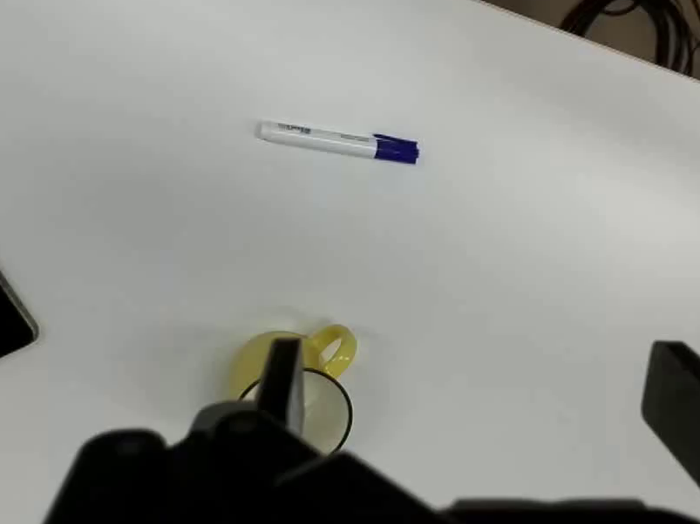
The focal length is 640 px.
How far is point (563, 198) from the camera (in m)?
0.590
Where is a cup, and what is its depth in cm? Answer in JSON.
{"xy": [329, 412], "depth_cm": 53.9}
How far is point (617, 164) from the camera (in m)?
0.591
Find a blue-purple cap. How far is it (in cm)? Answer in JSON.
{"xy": [399, 151], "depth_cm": 53.1}
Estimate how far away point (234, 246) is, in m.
0.534
